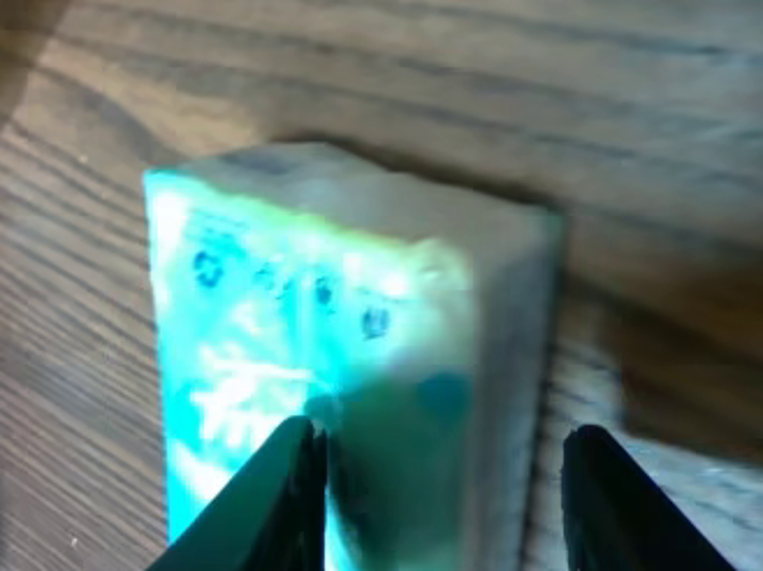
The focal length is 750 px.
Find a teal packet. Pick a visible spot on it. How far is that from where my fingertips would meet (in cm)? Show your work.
Where the fingertips would meet: pixel (465, 460), depth ≈ 9.5 cm
Teal packet: pixel (358, 279), depth ≈ 8.7 cm
Forward = object depth − fingertip depth = 8.7 − 9.5 = -0.8 cm
Right of the fingertips ≈ -1.2 cm
Down from the fingertips ≈ -2.4 cm
Straight-line distance = √(forward² + right² + down²) = √((-0.8)² + (-1.2)² + (-2.4)²) = 2.8 cm
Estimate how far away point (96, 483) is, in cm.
16.6
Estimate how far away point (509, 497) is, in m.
0.10
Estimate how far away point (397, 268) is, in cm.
8.5
